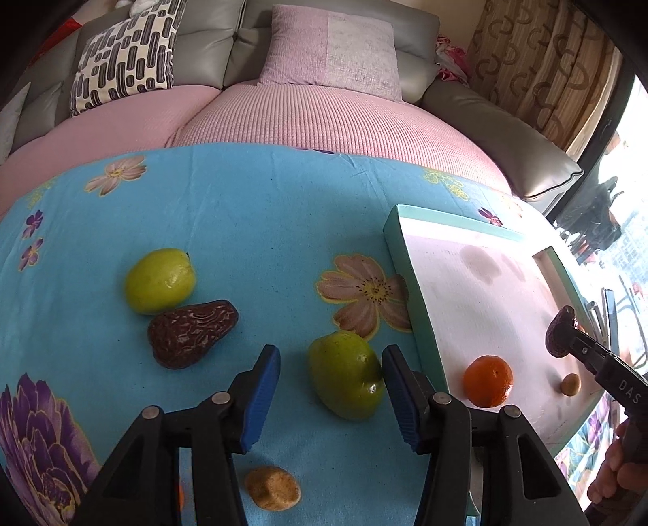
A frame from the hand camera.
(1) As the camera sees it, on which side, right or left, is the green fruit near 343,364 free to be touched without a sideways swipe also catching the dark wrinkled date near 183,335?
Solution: right
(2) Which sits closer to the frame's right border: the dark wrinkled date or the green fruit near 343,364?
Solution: the green fruit
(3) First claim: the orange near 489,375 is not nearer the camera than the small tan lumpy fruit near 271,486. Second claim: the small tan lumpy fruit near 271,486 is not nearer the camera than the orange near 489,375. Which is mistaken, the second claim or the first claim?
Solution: the second claim
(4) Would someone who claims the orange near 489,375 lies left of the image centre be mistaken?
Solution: yes
